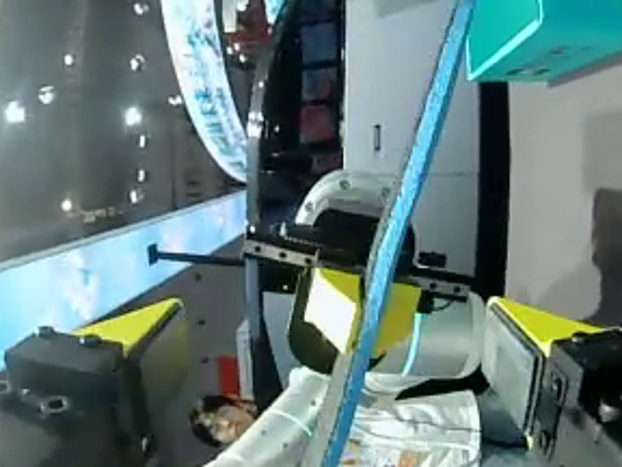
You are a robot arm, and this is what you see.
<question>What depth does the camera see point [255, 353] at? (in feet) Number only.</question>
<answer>10.2</answer>
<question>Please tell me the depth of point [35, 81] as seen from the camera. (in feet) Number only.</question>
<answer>16.5</answer>
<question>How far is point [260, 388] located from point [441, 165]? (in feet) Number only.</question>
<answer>6.5</answer>
